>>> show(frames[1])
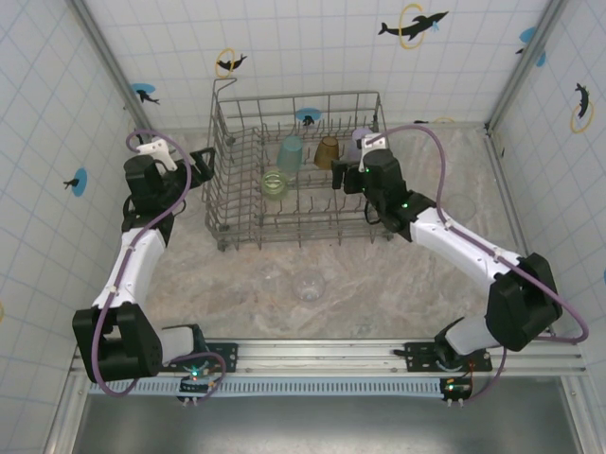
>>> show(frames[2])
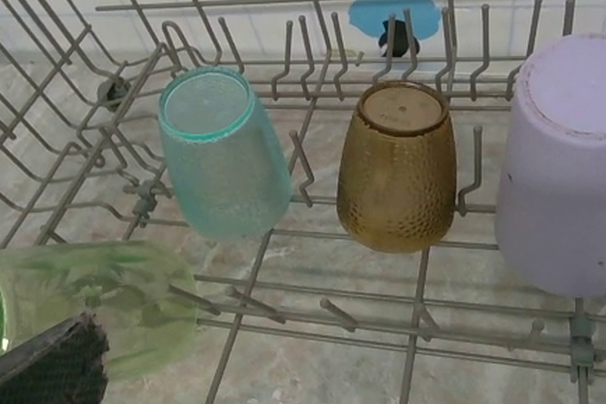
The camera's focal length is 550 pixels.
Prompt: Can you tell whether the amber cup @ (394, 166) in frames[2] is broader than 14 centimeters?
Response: no

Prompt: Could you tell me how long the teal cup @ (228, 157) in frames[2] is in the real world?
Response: 11.5 centimeters

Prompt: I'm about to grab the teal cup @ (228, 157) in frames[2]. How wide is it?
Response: 6.5 centimeters

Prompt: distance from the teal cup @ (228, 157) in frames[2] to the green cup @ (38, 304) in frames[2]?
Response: 11.4 centimeters

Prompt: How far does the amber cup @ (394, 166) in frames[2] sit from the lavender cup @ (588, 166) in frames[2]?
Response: 10.2 centimeters

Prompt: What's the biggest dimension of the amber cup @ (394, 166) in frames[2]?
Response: 9.7 centimeters

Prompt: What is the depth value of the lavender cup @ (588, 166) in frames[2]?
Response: 21.2 centimeters

